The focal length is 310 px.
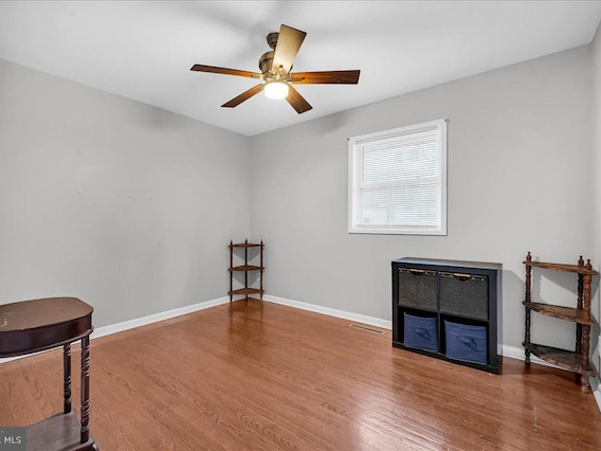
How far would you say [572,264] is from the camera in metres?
2.69

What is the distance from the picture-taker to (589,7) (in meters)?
2.19

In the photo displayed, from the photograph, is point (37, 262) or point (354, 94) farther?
point (354, 94)

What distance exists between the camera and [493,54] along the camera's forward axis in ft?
9.07

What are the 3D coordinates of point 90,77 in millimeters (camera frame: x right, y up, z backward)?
(-2073, 1454, -3035)

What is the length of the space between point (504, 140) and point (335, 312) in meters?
2.65

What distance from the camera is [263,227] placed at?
4.95 m

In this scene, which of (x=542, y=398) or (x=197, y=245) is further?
(x=197, y=245)

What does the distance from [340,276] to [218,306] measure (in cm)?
182

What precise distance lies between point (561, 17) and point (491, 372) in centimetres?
272

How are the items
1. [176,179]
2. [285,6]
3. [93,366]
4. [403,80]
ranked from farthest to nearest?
[176,179], [403,80], [93,366], [285,6]

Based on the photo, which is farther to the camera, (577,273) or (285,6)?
(577,273)

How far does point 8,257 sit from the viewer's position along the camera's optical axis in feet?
8.81

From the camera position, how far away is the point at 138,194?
364cm

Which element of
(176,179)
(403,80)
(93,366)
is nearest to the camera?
(93,366)

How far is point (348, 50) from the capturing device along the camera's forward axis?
8.70ft

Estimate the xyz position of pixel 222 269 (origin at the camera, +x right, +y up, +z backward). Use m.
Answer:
(-1.17, -0.65, -4.65)

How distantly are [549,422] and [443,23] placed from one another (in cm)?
276

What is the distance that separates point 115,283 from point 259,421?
240 centimetres

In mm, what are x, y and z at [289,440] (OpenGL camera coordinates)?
(-66, -1223, -1786)

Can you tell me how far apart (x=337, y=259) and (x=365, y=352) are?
53.3 inches

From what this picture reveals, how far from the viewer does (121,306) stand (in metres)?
3.48

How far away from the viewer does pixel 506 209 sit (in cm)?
298
